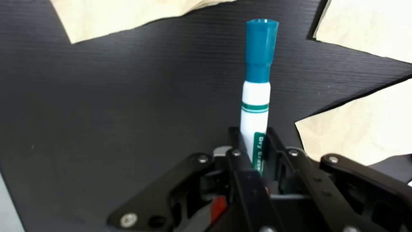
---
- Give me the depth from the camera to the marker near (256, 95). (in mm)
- 143 millimetres.
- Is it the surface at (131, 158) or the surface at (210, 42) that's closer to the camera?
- The surface at (210, 42).
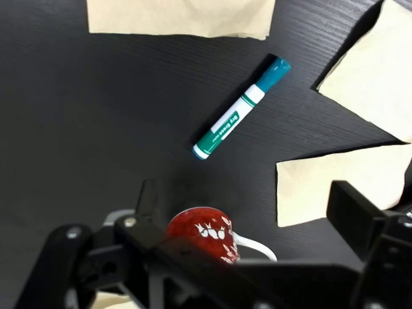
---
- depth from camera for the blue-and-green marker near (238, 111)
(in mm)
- 332 millimetres.
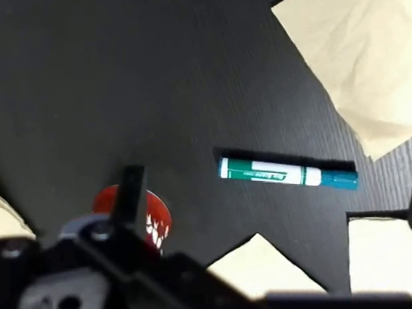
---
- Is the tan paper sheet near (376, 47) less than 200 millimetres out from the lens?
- Nope.
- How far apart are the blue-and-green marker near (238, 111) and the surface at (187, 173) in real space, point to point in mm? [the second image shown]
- 103 millimetres.
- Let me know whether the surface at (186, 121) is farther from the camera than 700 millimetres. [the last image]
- Nope.
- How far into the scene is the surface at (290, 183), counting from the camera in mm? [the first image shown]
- 114 millimetres.
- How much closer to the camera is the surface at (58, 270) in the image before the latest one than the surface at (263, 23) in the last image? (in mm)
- 328 millimetres.
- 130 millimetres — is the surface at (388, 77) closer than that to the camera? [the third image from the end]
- Nope.
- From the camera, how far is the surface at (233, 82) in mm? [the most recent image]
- 449 millimetres.
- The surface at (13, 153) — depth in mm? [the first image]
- 287 millimetres.
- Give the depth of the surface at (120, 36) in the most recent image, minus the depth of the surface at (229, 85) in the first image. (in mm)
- 178 millimetres.
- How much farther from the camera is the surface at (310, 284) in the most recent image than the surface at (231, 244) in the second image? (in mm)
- 192 millimetres.
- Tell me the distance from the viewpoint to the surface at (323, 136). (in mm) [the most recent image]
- 469 millimetres.
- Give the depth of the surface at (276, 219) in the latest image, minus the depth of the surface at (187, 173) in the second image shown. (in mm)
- 146 millimetres.
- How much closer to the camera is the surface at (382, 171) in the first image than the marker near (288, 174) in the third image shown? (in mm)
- 173 millimetres.
